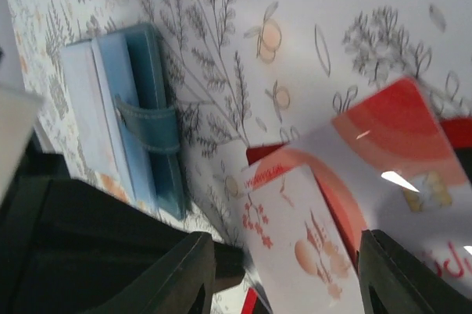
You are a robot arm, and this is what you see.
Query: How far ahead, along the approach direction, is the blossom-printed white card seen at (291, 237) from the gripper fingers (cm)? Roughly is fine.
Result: 2cm.
